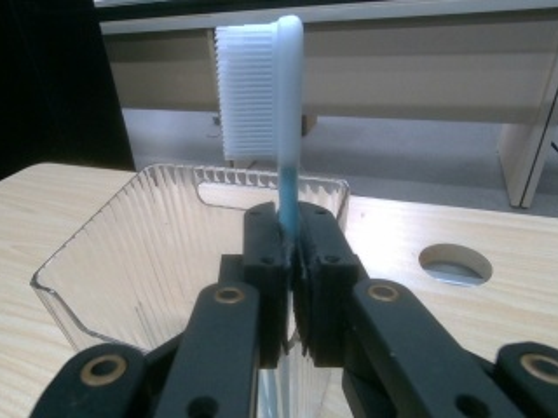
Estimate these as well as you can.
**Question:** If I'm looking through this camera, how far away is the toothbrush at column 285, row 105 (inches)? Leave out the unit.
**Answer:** 3.2

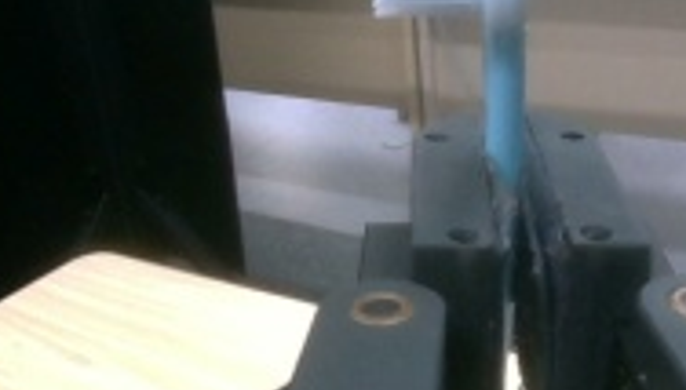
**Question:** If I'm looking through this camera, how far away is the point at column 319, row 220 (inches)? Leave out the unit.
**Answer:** 86.9

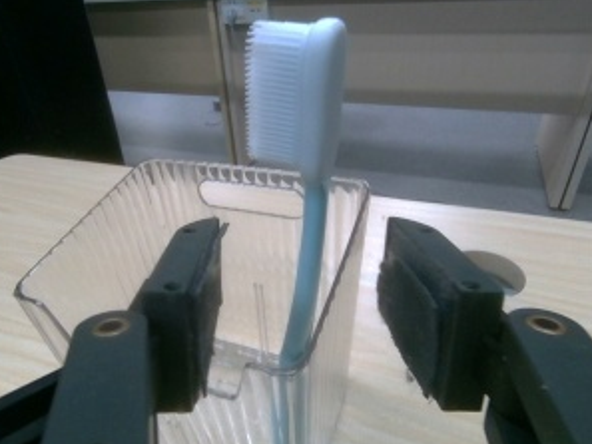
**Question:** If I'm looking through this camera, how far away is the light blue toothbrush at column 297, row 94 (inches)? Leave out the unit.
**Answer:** 3.3

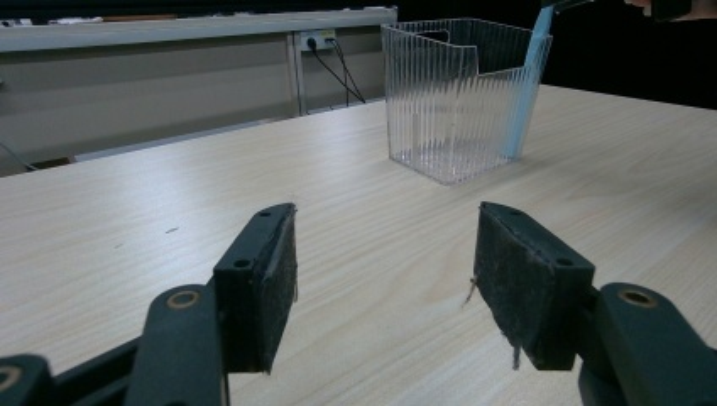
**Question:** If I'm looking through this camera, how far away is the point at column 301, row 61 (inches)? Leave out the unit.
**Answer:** 62.0

